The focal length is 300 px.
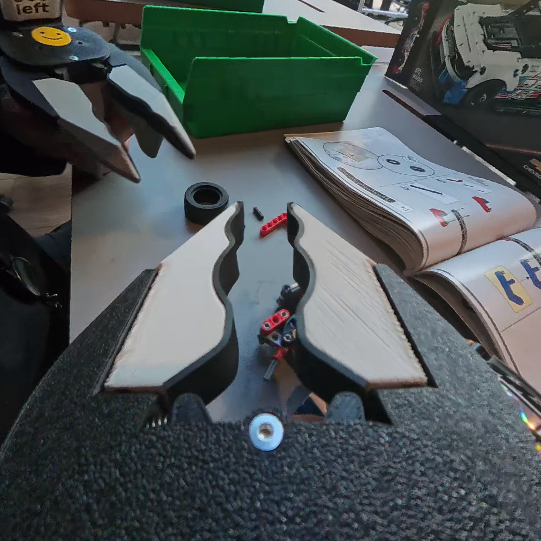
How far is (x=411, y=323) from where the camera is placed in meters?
0.08

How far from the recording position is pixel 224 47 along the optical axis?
486 millimetres

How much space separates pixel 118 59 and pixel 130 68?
0.046 ft

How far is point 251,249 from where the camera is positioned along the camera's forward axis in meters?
0.29

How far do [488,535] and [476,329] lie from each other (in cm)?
25.1

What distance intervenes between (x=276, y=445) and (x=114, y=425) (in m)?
0.03

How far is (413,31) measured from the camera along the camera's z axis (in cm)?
59.0

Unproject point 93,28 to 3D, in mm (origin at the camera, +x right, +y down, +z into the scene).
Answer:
(-335, -462, 526)

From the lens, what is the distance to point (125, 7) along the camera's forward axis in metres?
0.48

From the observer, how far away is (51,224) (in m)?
1.11

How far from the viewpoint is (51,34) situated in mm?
216

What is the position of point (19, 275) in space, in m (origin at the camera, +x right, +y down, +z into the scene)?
(-0.187, 0.001, 0.227)

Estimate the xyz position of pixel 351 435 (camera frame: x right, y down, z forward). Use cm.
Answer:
(1.4, 2.7, 5.5)

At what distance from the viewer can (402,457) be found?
52mm

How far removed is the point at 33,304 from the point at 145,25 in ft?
1.41

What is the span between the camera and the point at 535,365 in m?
0.24

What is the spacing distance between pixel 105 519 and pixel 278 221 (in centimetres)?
27.6

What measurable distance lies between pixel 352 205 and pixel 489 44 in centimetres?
44.2
